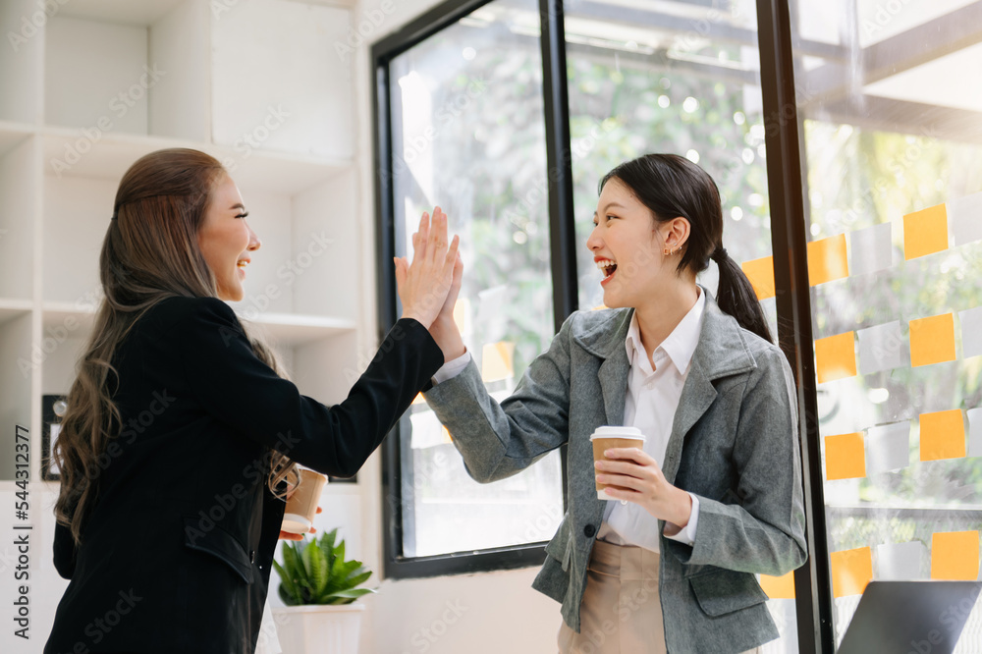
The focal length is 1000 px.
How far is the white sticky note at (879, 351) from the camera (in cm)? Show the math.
Endpoints: (879, 324), (879, 371)
Physical size: about 10.4 cm
Size in the image = 371 - 324 = 47 px
Depth = focal length * physical size / size in the image = 1000 * 10.4 / 47 = 221.3 cm
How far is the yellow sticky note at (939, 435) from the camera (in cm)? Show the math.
Endpoints: (942, 411), (942, 459)
Physical size: about 10.0 cm
Size in the image = 459 - 411 = 48 px
Depth = focal length * physical size / size in the image = 1000 * 10.0 / 48 = 208.3 cm
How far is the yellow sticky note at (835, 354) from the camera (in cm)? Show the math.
Endpoints: (835, 335), (835, 380)
Physical size: about 10.3 cm
Size in the image = 380 - 335 = 45 px
Depth = focal length * physical size / size in the image = 1000 * 10.3 / 45 = 228.9 cm
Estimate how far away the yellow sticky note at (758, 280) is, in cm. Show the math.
Endpoints: (761, 258), (761, 299)
Physical size: about 10.3 cm
Size in the image = 299 - 258 = 41 px
Depth = focal length * physical size / size in the image = 1000 * 10.3 / 41 = 251.2 cm
